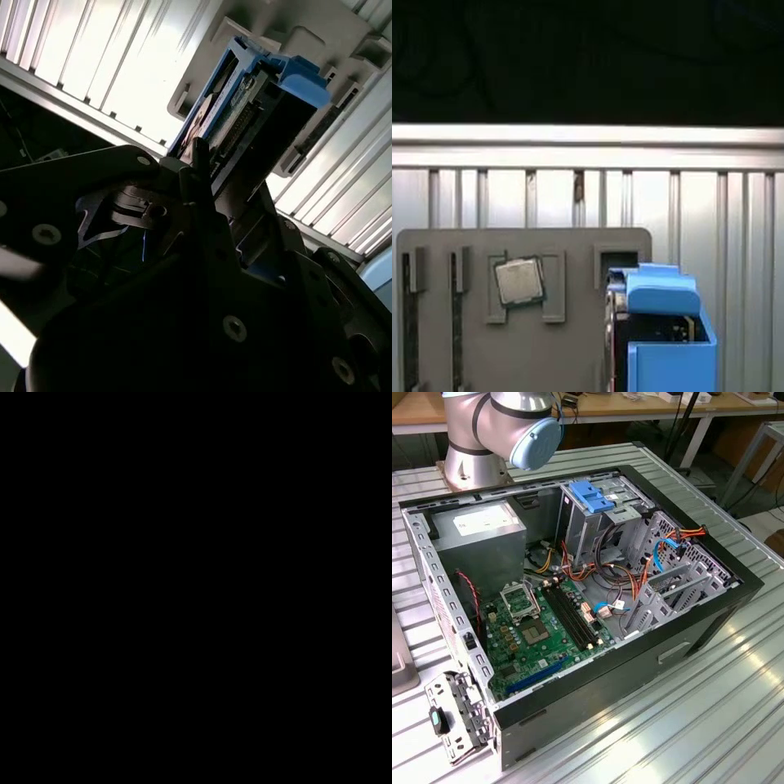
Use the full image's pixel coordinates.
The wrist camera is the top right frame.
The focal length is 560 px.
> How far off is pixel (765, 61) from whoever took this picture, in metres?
1.307 metres
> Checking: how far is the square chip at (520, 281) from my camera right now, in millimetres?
441 millimetres
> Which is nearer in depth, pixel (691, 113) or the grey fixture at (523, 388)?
the grey fixture at (523, 388)
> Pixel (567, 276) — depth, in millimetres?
452 millimetres
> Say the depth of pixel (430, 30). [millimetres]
1326 millimetres
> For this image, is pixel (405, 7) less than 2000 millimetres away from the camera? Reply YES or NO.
YES
